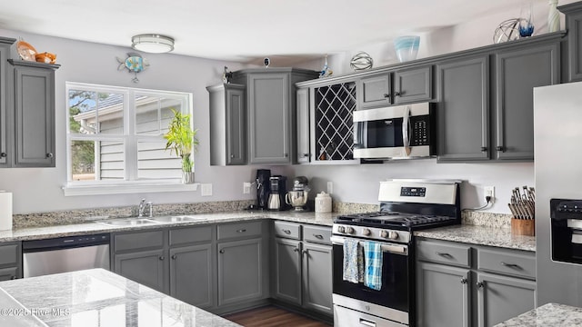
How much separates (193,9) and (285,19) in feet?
2.25

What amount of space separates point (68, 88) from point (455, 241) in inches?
132

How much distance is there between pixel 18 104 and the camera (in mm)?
3709

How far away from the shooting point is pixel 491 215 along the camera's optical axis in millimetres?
3674

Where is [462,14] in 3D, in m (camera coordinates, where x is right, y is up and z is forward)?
(1.25, 1.08, 3.65)

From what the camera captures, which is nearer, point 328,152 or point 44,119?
point 44,119

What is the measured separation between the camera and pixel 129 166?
4656 mm

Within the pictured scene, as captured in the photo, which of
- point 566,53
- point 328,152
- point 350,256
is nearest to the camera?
point 566,53

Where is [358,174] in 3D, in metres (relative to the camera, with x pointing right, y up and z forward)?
(0.63, -0.11, 4.69)

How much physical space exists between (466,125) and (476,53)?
19.7 inches

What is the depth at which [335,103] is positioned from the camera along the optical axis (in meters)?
4.57

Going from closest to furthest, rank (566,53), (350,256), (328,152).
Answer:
(566,53) < (350,256) < (328,152)

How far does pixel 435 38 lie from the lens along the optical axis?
4086 mm

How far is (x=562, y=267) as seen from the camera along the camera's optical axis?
102 inches

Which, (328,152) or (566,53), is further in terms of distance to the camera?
(328,152)

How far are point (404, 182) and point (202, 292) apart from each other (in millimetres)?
1960

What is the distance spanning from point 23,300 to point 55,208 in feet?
8.60

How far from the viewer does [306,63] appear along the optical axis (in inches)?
207

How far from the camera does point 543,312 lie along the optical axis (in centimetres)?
150

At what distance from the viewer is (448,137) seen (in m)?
3.62

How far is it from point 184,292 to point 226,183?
1.35 m

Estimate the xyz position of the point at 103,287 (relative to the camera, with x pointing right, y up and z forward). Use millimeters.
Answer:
(-704, -465, 1880)

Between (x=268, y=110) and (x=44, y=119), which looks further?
(x=268, y=110)
